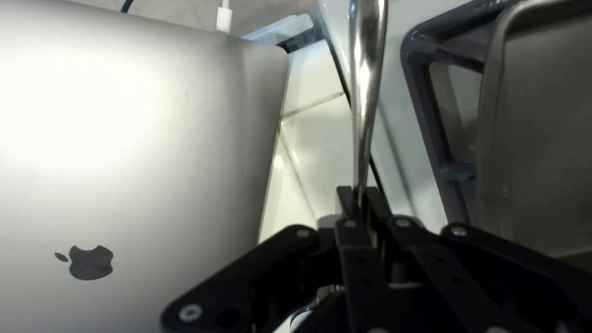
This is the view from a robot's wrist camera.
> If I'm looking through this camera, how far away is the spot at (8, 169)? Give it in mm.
228 mm
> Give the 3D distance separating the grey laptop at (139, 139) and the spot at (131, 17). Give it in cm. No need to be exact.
8 cm
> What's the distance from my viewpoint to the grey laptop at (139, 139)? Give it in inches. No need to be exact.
9 in
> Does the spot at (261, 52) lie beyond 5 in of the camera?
yes
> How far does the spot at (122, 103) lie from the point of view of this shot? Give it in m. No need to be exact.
0.23 m
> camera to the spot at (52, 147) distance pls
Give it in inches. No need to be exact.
9 in
